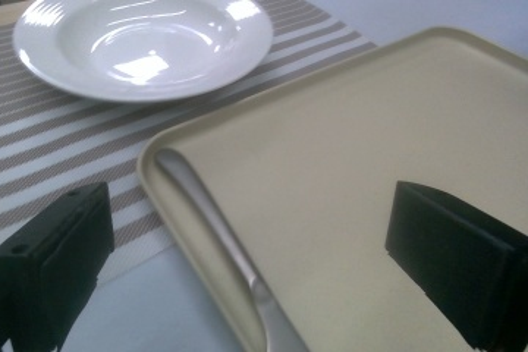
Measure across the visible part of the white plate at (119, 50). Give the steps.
Actual span ≈ 19.1 cm
Opposite edges: (15, 51), (267, 51)
Apparent span = 267 - 15 = 252 px
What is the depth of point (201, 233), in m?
0.187
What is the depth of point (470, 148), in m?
0.246
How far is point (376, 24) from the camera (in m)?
0.363
